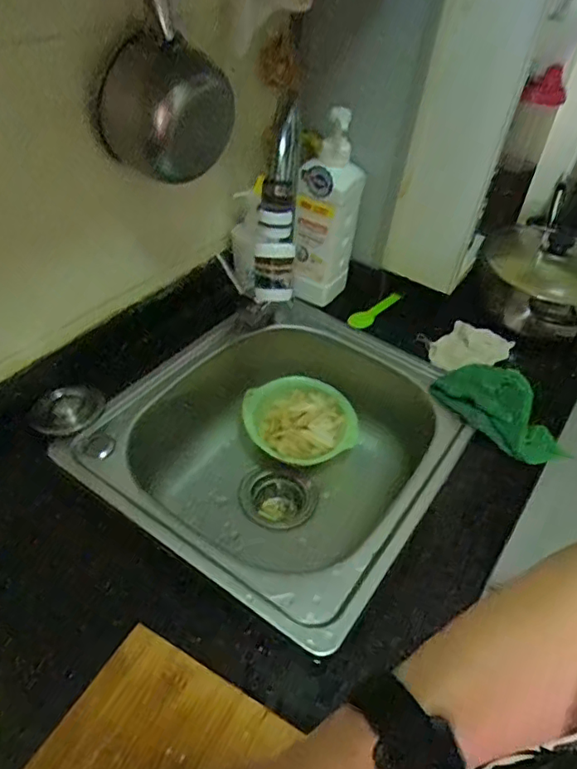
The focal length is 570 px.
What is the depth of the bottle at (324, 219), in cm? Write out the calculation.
Edges: (345, 107), (307, 302)
True size ≈ 29.1 cm
Size in the image = √((345 − 307)² + (302 − 107)²) = 199 px
Distance = focal length × true size / size in the image = 570 × 29.1 / 199 = 83.4 cm
